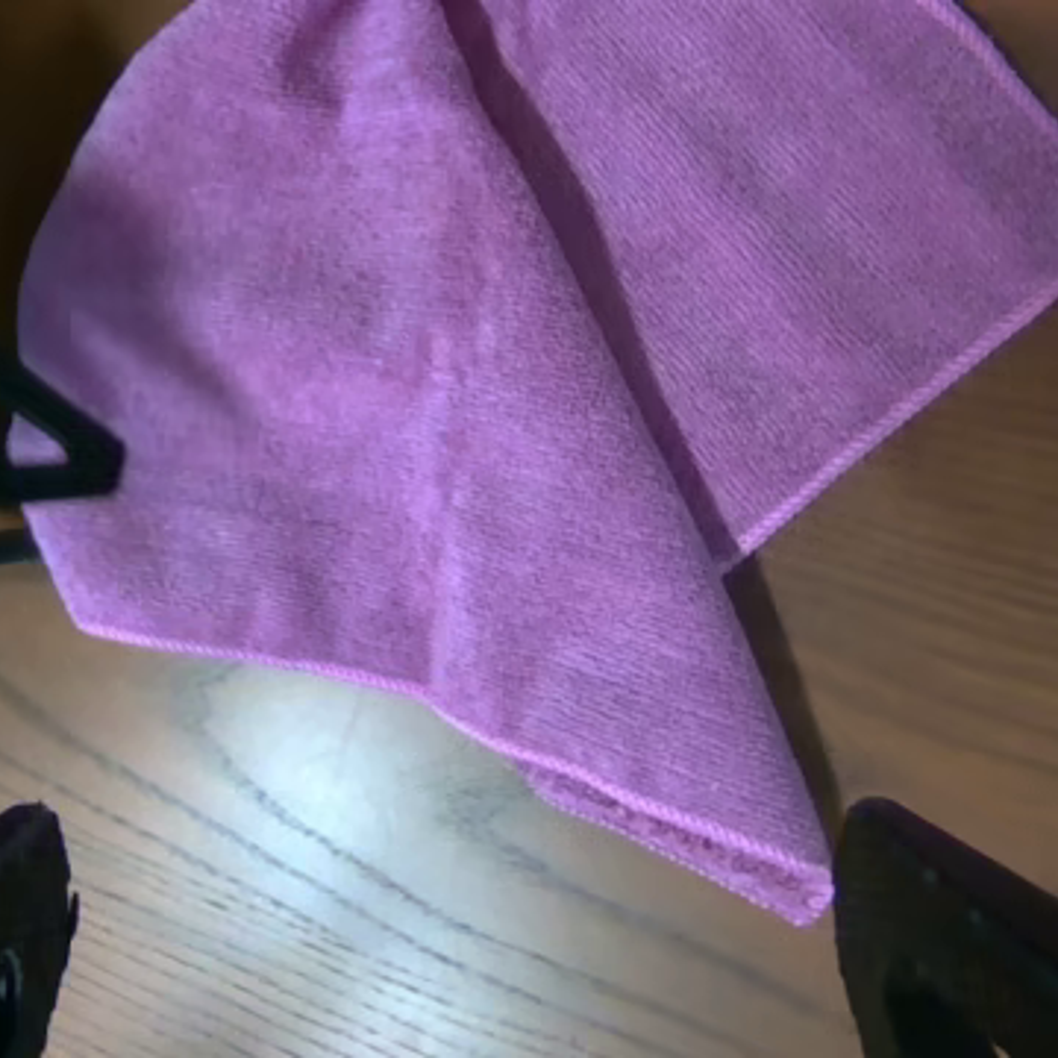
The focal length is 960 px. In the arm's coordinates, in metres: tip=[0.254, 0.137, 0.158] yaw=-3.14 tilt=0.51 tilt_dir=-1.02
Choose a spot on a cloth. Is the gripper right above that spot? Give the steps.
Cloth: pixel (477, 354)
Going straight down, the gripper lands at: (604, 669)
Gap right in the image ~ -0.033 m
Gap up in the image ~ 0.079 m
Image right, in the arm's axes = (cos(yaw), sin(yaw)) = (cos(-3.14), sin(-3.14)) = (-1.000, -0.002)
Image up, in the arm's axes = (-sin(yaw), cos(yaw)) = (0.002, -1.000)
Move = gap right * image right + gap up * image up = -0.033 * (-1.000, -0.002) + 0.079 * (0.002, -1.000) = (0.033, -0.079) m
Goal = tip + move = (0.254, 0.137) + (0.033, -0.079) = (0.287, 0.058) m
Distance to move = sqrt(0.033**2 + (-0.079)**2) = 0.086 m
Lined up (within 0.02 m)? 0.086 >= 0.02, so no
